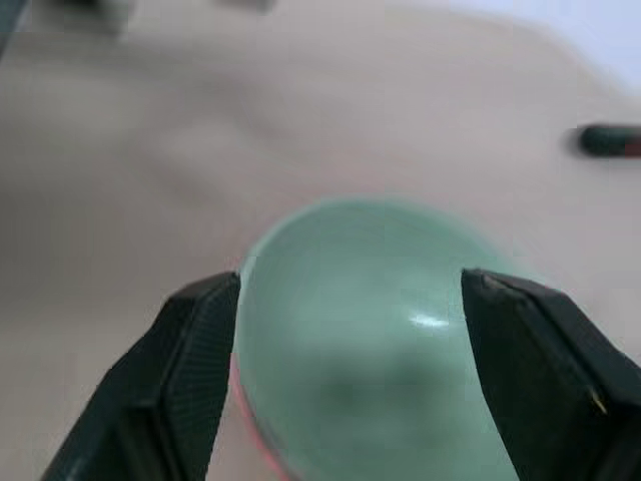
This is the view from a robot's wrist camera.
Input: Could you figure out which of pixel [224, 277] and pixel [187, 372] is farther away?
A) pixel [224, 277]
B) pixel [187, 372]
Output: A
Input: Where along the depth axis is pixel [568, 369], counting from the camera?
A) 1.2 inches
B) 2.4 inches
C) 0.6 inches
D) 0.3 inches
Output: B
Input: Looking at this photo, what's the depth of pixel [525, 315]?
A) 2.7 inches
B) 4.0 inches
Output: A
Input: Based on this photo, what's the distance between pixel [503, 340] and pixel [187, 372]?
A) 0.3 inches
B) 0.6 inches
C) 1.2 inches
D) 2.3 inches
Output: D
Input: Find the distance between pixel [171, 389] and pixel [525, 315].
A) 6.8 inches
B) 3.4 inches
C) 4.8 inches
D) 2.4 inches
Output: D
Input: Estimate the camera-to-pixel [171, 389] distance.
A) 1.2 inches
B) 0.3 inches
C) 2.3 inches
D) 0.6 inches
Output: C
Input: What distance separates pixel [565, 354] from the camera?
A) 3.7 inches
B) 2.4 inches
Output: B
